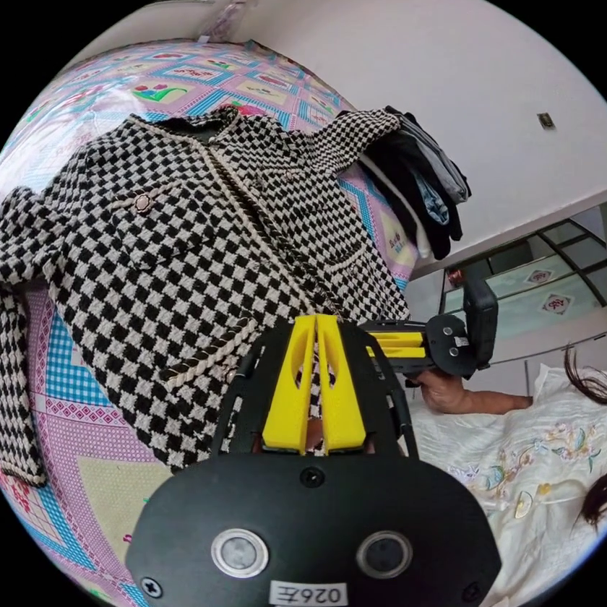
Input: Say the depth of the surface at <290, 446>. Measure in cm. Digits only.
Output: 5.7
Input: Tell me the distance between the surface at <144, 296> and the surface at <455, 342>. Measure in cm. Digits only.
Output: 31.3
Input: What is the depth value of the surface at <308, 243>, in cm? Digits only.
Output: 30.3
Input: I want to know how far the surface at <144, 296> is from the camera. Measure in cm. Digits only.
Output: 16.4
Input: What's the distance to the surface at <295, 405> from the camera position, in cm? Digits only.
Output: 7.1
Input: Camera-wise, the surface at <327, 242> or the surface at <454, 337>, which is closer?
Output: surface at <454, 337>
